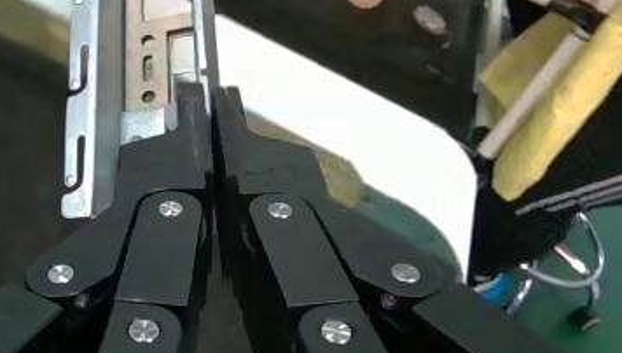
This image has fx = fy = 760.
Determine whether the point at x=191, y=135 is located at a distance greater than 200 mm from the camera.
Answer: No.
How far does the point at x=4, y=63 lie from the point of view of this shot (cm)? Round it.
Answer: 43 cm.
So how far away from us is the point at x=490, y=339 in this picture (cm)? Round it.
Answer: 10 cm.
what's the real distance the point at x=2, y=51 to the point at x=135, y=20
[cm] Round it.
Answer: 27 cm.
